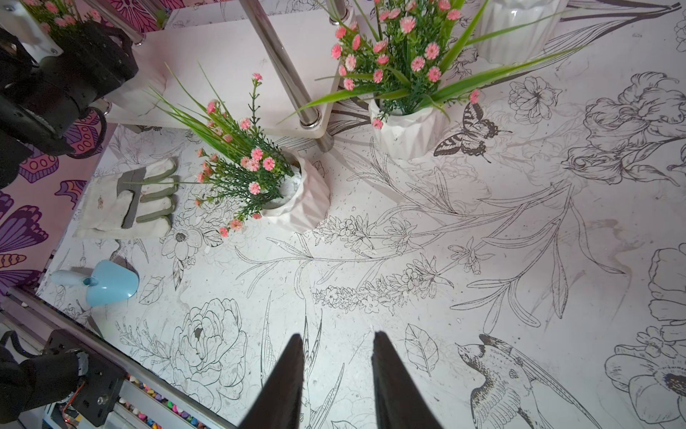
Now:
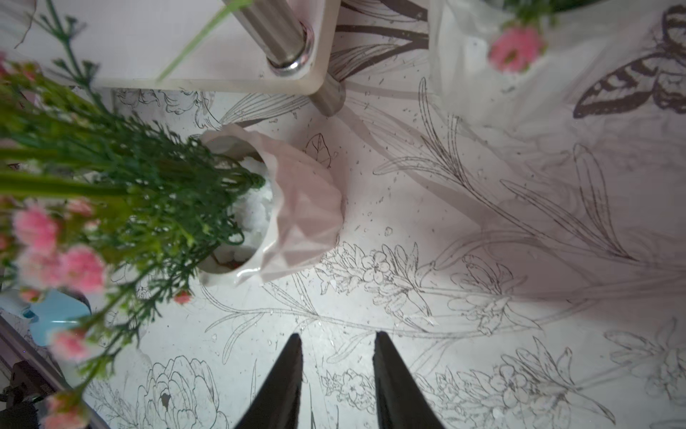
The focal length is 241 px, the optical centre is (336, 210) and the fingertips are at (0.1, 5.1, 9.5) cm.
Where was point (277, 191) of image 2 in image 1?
[303, 173]
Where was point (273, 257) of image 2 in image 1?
[298, 203]
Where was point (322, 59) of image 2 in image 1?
[324, 123]
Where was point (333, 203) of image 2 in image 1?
[326, 192]
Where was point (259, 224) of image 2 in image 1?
[290, 193]
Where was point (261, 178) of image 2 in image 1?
[292, 172]
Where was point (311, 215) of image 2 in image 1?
[316, 190]
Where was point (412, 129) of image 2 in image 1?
[366, 159]
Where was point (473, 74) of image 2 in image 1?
[385, 134]
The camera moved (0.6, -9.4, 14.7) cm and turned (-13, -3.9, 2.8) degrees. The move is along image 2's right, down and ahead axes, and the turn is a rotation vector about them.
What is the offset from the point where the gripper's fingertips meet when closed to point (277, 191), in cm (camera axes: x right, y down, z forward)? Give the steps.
Same point in image 1: (303, 173)
Lens distortion: small
Corrected for the turn = (303, 173) rotated by (13, 3.9, -2.8) degrees = (315, 116)
Disparity in y = 116 − 191 = -75 px
Pixels from centre = 116 − 210 = -94 px
Depth = (focal length × move down − pixels from centre × move ahead) / disparity = (241 × (-9.4) − (-94) × 14.7) / (-75) = (-2265.4 − (-1381.8)) / (-75) = -883.6 / (-75) = 11.8 cm
Right of the camera = (x − centre x) × depth / focal length = (277 − 336) × 11.8 / 241 = -2.9 cm
Down from the camera = (y − centre y) × depth / focal length = (191 − 210) × 11.8 / 241 = -0.9 cm
From the fingertips = (right, down, depth) − fingertips = (-2.9, -0.9, 11.8) − (0.1, 5.1, 9.5) = (-3.0, -6.0, 2.3) cm
If I closed now, would that point be between the fingertips? no
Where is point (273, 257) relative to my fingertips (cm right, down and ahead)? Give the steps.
Same point in image 1: (298, 203)
Lens distortion: small
Corrected for the turn = (298, 203) rotated by (13, 3.9, -2.8) degrees = (312, 149)
Disparity in y = 149 − 257 = -108 px
Pixels from centre = 149 − 210 = -61 px
Depth = (focal length × move down − pixels from centre × move ahead) / disparity = (241 × (-9.4) − (-61) × 14.7) / (-108) = (-2265.4 − (-896.7)) / (-108) = -1368.7 / (-108) = 12.7 cm
Right of the camera ≈ -3.3 cm
Down from the camera ≈ 2.3 cm
From the fingertips = (right, down, depth) − fingertips = (-3.3, 2.3, 12.7) − (0.1, 5.1, 9.5) = (-3.4, -2.8, 3.2) cm
If I closed now, would that point be between the fingertips? no
